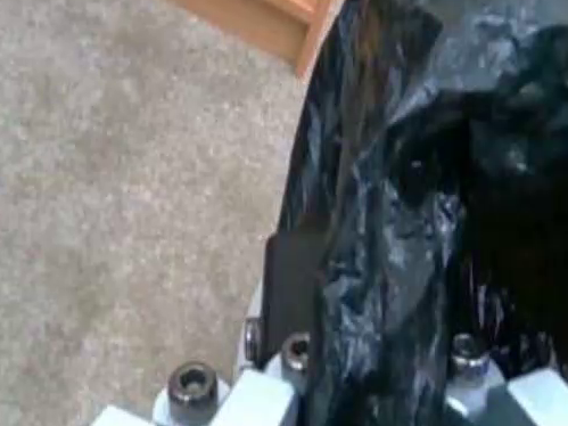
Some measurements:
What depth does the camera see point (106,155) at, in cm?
50.3
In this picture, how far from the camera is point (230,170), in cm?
54.8
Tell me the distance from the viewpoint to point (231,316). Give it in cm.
47.1
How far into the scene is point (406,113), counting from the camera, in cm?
8.9
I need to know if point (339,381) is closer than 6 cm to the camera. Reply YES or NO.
NO.
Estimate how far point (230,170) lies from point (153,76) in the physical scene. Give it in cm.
10.9
